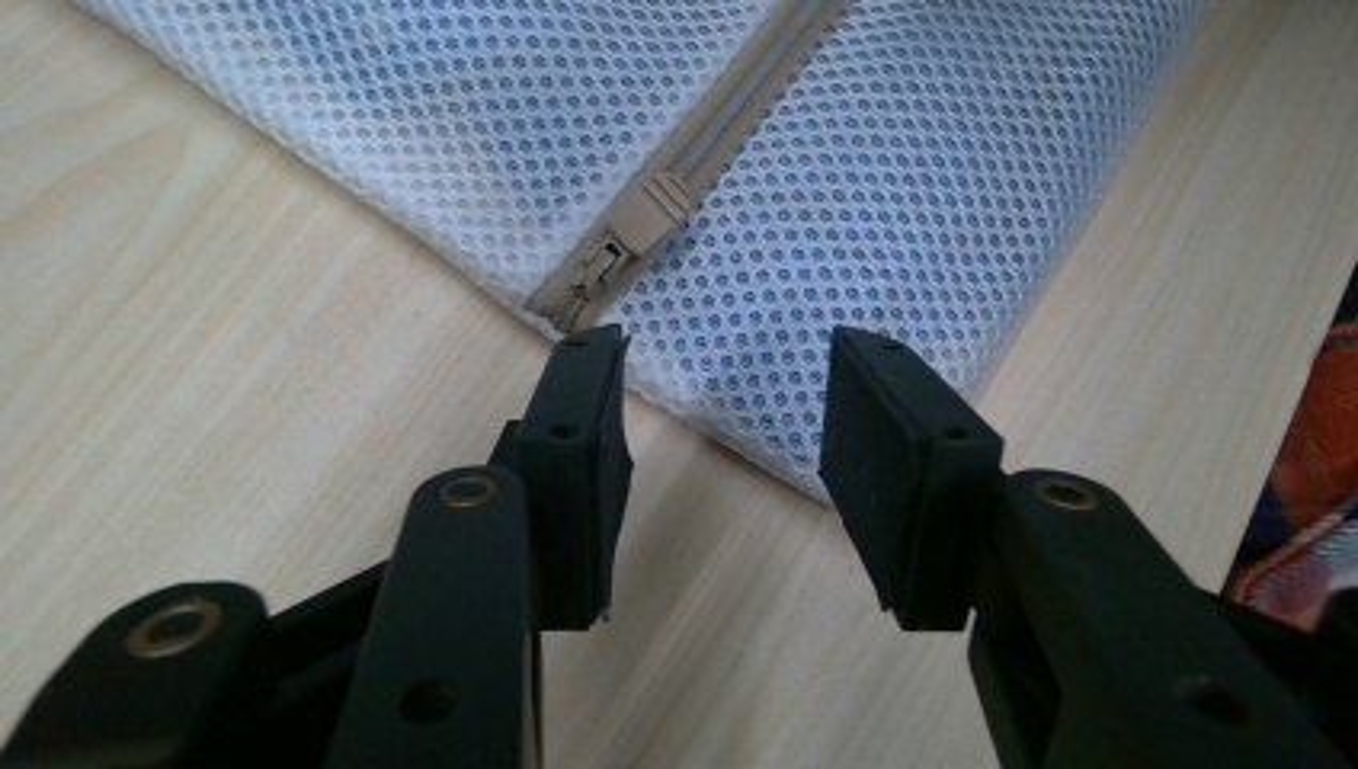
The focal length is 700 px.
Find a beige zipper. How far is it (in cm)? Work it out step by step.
Pixel: (658, 200)
Edge pixels: (670, 141), (712, 176)
Size in the image = sqrt((712 - 670)**2 + (176 - 141)**2) = 55 px
Real size ~ 1.2 cm
Distance from the camera = focal length * real size / size in the image = 700 * 1.2 / 55 = 15.3 cm
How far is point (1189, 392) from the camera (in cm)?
16.2
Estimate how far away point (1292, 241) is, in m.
0.176
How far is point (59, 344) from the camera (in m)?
0.141
